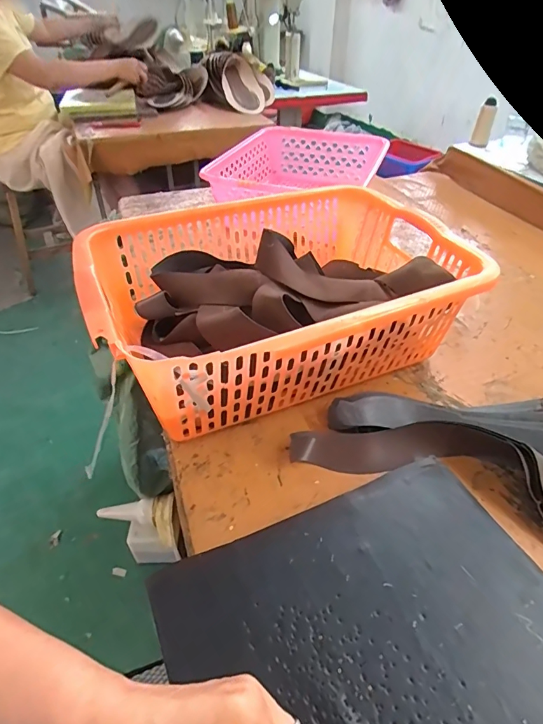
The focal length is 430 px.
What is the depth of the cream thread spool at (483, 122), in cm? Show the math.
Endpoints: (493, 96), (477, 147)
Physical size ≈ 14.5 cm
Size in the image = √((493 - 477)² + (147 - 96)²) = 53 px
Depth = focal length × physical size / size in the image = 430 × 14.5 / 53 = 117.6 cm
